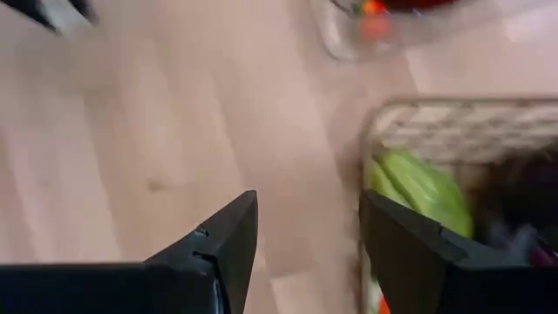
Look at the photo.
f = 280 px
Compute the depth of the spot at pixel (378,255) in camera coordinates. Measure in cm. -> Depth: 8.8 centimetres.
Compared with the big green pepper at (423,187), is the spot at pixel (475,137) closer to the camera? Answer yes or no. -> No
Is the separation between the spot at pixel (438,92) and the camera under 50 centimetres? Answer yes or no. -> Yes
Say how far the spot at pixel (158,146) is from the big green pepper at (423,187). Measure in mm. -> roughly 245 millimetres
